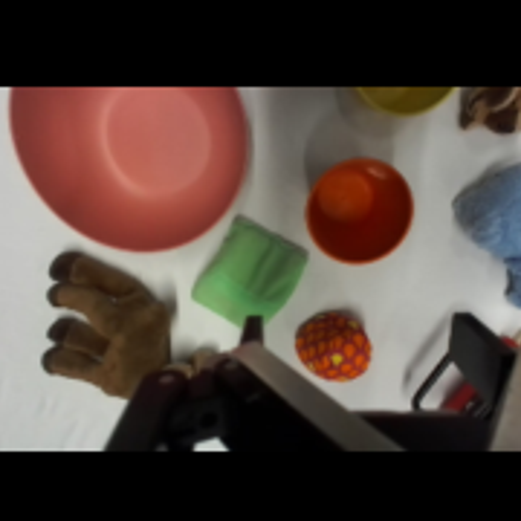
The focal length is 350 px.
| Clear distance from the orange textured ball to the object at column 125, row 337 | 4.9 inches |
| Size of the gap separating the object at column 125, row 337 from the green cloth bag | 1.1 inches |
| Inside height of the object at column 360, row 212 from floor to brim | 3.0 inches |
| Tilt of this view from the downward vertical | 17° |
